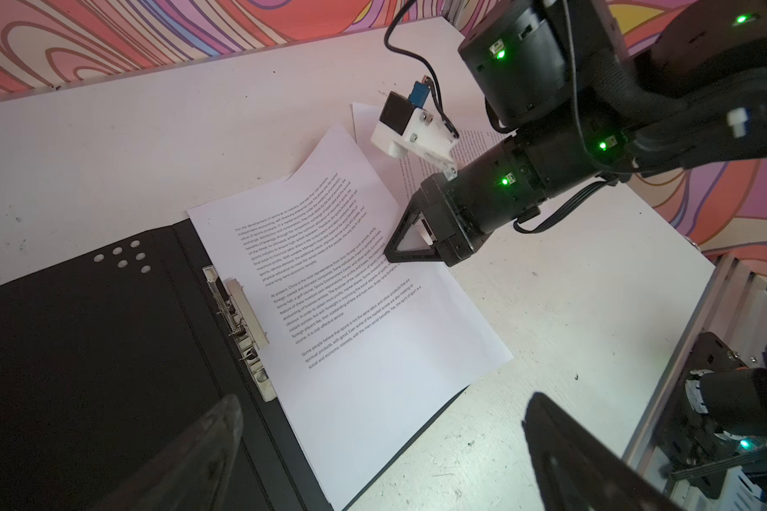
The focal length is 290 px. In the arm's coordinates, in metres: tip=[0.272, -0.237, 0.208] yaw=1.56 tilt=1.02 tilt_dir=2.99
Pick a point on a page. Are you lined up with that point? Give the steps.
Page: pixel (382, 337)
Spot straight below the gripper: (330, 427)
Offset right in the picture ≈ 0.048 m
Offset up in the picture ≈ 0.078 m
Picture right, in the arm's axes = (cos(yaw), sin(yaw)) = (cos(1.56), sin(1.56)) = (0.011, 1.000)
Picture up, in the arm's axes = (-sin(yaw), cos(yaw)) = (-1.000, 0.011)
Move = offset right × picture right + offset up × picture up = 0.048 × (0.011, 1.000) + 0.078 × (-1.000, 0.011) = (-0.077, 0.049) m
Goal = tip + move = (0.272, -0.237) + (-0.077, 0.049) = (0.195, -0.188) m
Distance to move = √((-0.077)² + 0.049²) = 0.091 m
Lined up (within 0.02 m)? 0.091 ≥ 0.02, so no
